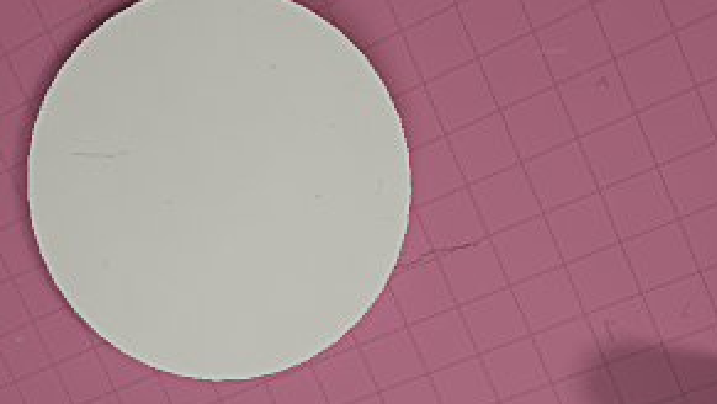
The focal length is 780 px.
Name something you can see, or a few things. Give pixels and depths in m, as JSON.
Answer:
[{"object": "coaster", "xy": [218, 183], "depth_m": 0.192}]

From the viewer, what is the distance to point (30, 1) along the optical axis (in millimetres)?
195

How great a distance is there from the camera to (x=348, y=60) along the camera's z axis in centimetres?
18.9

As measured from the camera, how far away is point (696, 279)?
19.4 centimetres

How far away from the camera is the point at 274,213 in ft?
0.63

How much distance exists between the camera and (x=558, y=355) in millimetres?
197

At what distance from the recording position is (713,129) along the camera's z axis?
192 millimetres

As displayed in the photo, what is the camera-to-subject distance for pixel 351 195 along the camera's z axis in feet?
0.63
